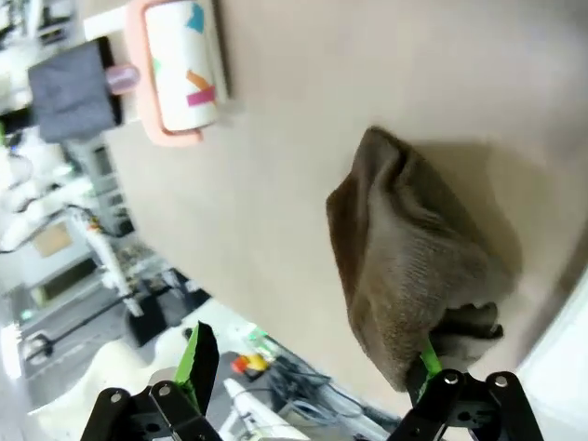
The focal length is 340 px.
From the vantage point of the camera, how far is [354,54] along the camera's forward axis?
0.184 meters

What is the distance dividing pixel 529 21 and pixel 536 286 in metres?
0.146

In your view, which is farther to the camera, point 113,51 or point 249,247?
point 249,247

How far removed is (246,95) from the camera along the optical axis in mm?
268

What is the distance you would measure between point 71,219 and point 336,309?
282.3 centimetres

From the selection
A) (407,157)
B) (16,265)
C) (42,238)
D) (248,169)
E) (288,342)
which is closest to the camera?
(407,157)

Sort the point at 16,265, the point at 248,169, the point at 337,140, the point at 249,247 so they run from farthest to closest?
the point at 16,265
the point at 249,247
the point at 248,169
the point at 337,140

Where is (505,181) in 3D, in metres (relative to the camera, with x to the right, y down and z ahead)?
(0.112, -0.021, 0.156)

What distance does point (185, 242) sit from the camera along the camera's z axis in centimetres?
52.5

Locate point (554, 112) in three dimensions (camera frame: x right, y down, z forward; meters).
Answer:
(0.122, -0.051, 0.119)

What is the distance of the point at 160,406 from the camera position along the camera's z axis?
0.275 ft

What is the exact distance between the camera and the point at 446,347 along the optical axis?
15.6 cm

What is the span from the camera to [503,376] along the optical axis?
8.5 cm

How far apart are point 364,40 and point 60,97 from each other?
0.851 ft

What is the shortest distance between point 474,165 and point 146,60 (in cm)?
24.4

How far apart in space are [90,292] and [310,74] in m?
5.813

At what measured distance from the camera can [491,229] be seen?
17.4cm

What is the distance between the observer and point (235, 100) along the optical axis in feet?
0.921

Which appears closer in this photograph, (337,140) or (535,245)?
(535,245)

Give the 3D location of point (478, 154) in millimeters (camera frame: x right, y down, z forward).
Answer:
(98, -35, 160)

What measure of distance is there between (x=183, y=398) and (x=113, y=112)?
0.254 metres

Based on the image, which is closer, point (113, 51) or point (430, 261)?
point (430, 261)

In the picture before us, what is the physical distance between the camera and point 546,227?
147mm
